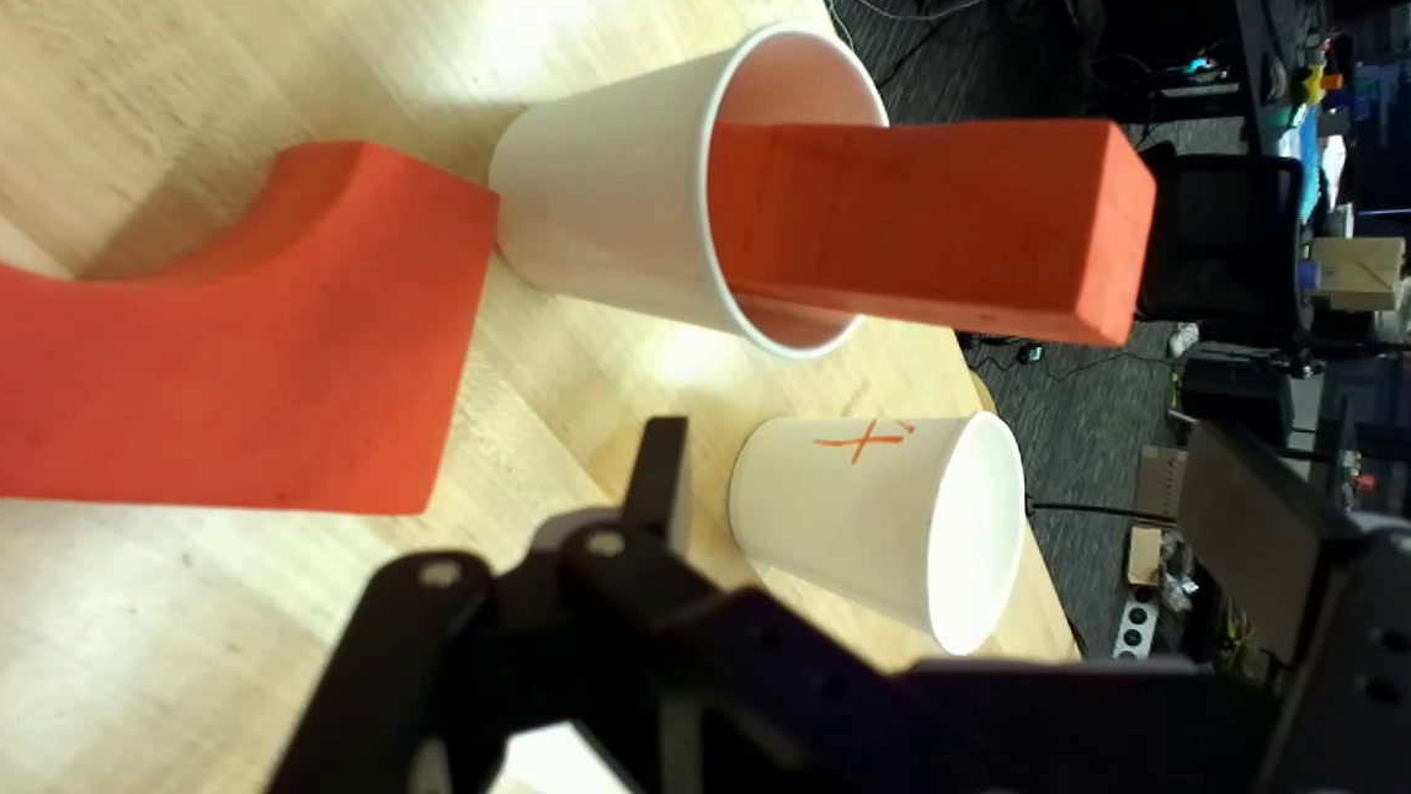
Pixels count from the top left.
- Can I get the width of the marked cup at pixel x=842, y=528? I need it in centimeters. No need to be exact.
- 7 centimeters.
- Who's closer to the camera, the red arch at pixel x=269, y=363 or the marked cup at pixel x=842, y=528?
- The red arch.
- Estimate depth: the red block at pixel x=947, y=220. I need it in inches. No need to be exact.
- 7 inches.
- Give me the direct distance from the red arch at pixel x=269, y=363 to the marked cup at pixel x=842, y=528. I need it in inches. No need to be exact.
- 7 inches.
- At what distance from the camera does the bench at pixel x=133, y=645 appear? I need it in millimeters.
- 191 millimeters.
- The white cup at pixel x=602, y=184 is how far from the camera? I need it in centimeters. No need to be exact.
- 21 centimeters.
